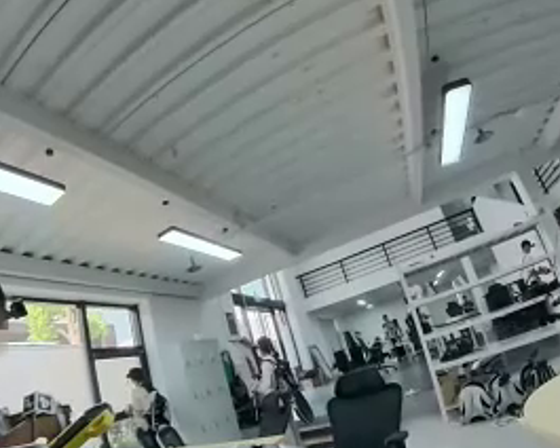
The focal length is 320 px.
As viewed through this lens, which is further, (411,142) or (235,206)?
(235,206)

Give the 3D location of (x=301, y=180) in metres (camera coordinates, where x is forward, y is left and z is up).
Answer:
(3.389, -0.221, 0.456)

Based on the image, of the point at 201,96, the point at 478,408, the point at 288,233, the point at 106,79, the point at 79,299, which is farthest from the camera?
the point at 288,233

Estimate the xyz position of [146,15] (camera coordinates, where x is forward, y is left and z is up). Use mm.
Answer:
(1449, 637, 1073)

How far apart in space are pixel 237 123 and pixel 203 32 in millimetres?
782

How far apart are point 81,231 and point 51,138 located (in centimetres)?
151.1

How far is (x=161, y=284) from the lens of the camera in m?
4.54

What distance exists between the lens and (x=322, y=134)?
9.124 feet

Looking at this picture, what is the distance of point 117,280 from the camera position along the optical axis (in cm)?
386.9

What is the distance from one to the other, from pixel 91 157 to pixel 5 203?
42.29 inches

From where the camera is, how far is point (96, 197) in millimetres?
2531

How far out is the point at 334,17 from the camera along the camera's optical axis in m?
1.77

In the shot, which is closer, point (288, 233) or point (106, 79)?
point (106, 79)

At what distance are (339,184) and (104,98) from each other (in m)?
2.60

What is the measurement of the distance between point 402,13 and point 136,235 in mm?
3059

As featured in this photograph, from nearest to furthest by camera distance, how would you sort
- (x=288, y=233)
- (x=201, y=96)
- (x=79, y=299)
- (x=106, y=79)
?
(x=106, y=79) → (x=201, y=96) → (x=79, y=299) → (x=288, y=233)

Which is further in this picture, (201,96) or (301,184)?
(301,184)

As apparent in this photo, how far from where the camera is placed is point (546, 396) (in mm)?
1023

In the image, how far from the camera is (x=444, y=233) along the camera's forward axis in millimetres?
5662

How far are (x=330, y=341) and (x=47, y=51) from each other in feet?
16.76

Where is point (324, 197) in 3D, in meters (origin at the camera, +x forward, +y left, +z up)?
(3.900, -0.535, 0.324)

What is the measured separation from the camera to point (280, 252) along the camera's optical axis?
449.6 centimetres

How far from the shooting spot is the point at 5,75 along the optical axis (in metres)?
1.34
